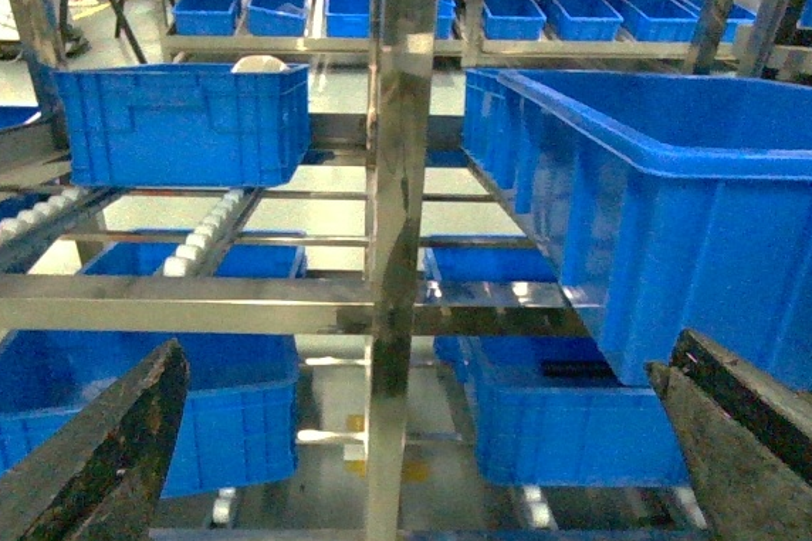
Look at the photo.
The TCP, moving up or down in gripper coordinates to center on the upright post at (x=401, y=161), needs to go 11 cm down.
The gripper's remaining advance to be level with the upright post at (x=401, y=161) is 33 cm.
